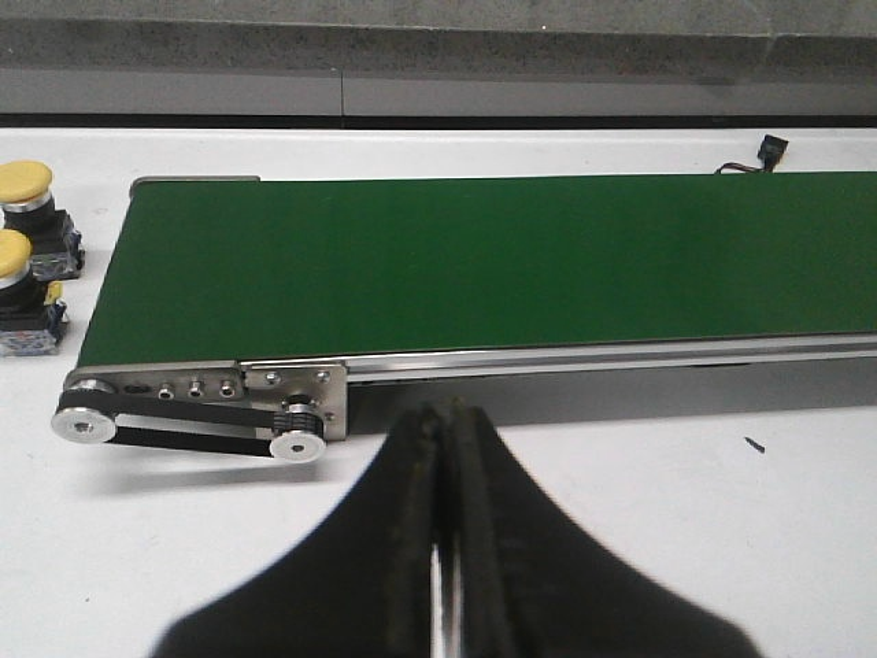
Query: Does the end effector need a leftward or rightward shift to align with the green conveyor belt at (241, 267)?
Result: From what I can see, left.
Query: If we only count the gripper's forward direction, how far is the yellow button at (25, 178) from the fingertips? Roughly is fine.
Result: Approx. 32 centimetres.
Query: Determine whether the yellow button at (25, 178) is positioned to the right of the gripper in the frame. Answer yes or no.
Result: no
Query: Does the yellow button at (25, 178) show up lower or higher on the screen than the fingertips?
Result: The yellow button at (25, 178) is higher in the shot.
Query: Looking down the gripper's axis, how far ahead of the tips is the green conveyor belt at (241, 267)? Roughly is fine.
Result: Around 27 centimetres forward.
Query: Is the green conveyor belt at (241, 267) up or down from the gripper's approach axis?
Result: The gripper should go down.
